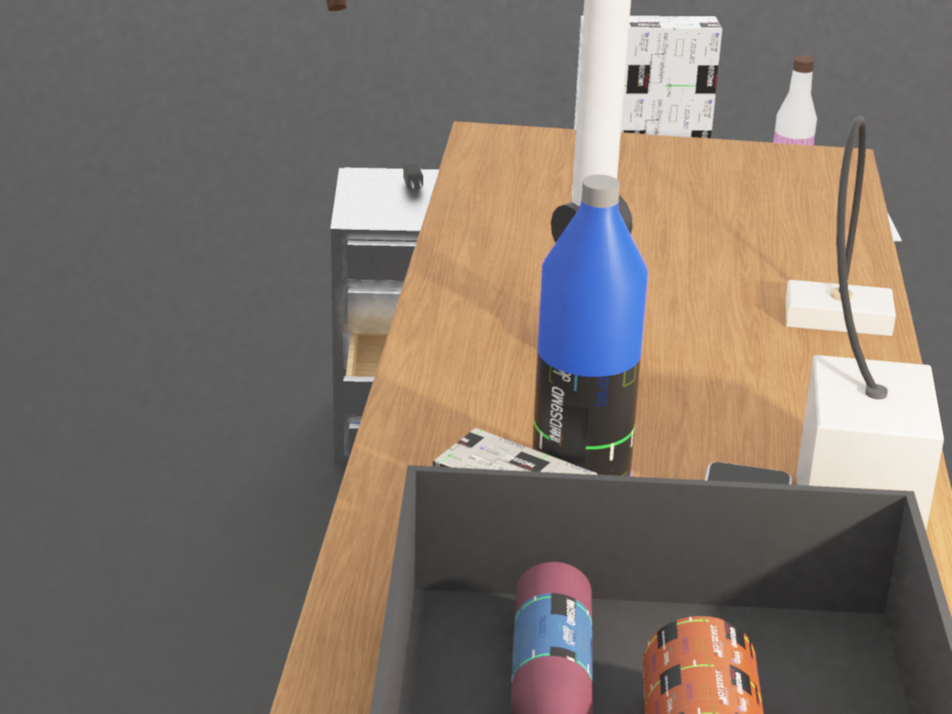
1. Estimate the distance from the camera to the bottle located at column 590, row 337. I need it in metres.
1.43 m
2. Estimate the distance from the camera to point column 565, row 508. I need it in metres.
1.39 m
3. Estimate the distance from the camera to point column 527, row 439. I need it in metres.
1.65 m
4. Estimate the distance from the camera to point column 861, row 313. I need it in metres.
1.84 m
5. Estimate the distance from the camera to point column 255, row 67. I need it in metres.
4.33 m
